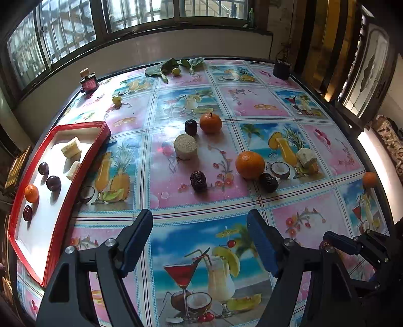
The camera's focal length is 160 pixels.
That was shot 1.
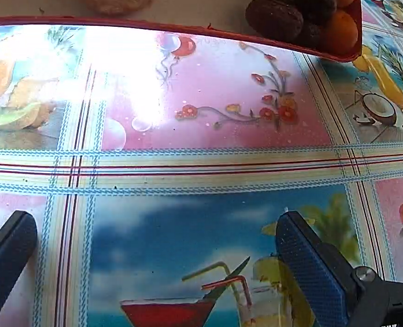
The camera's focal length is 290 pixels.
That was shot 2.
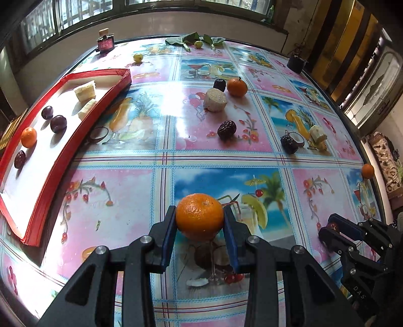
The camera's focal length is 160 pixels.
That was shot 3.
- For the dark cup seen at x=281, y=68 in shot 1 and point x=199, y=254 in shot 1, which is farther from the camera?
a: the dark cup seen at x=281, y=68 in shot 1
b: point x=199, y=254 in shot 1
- a: the dark cup seen at x=281, y=68 in shot 1
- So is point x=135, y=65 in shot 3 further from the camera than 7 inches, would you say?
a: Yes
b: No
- a: Yes
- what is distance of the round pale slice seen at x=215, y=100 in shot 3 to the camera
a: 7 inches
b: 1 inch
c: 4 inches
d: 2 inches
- a: 7 inches
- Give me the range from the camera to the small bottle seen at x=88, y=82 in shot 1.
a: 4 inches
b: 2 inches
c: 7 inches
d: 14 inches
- d: 14 inches
